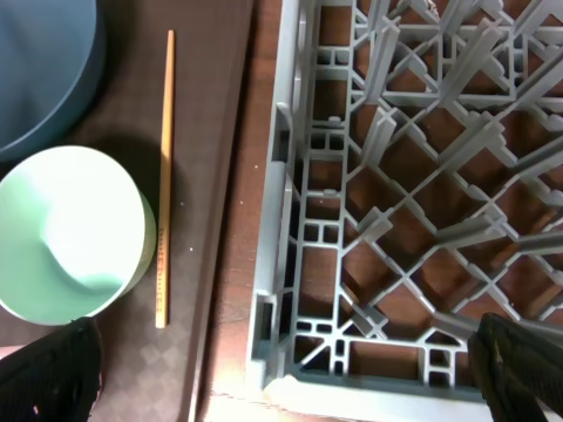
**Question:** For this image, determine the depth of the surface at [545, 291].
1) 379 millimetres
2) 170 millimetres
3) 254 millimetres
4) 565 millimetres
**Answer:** 3)

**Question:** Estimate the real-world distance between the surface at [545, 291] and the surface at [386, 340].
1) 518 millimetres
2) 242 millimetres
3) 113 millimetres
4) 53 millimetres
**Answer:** 3)

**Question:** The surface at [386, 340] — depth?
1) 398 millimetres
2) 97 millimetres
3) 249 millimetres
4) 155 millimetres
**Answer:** 3)

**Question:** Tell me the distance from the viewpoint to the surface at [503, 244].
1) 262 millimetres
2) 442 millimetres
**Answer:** 1)

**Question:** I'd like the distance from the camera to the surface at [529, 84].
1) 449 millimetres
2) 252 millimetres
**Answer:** 2)

